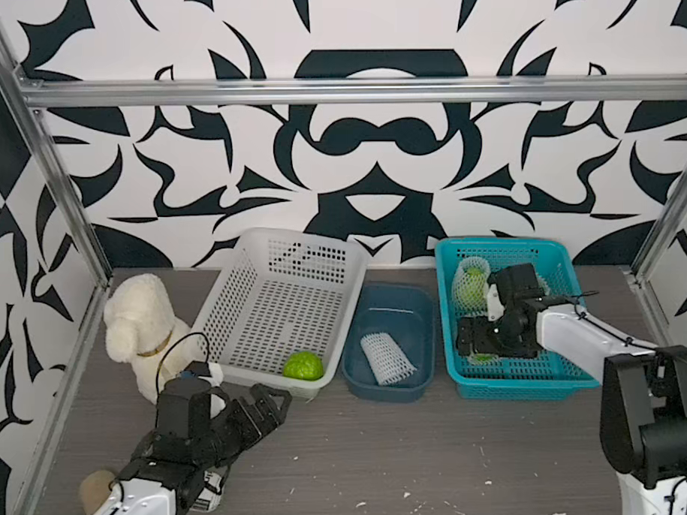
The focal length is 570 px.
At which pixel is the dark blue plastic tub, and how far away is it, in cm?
(408, 312), 115.3 cm
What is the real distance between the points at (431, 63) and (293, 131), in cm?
26.6
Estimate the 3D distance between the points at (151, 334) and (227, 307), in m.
0.208
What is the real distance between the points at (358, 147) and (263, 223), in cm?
25.8
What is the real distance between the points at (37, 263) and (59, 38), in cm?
38.6
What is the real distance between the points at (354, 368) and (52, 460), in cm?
55.1
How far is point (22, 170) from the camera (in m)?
0.993
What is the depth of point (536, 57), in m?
0.918
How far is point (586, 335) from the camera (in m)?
0.689
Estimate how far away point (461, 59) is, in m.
0.928
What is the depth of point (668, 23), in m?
0.883
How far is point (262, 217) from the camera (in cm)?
115.9
